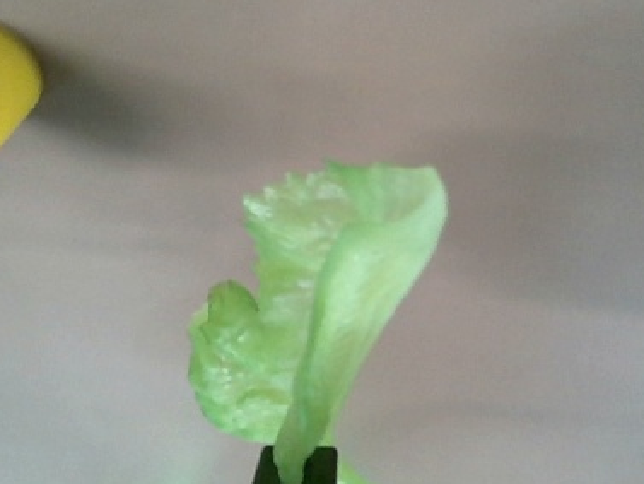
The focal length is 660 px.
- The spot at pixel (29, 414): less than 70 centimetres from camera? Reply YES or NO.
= YES.
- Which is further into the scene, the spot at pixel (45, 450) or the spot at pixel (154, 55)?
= spot at pixel (45, 450)
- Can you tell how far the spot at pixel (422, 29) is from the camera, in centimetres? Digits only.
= 25.9
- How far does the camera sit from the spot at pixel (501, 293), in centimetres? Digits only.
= 35.3
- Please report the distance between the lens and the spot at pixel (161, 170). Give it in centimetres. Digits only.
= 33.1
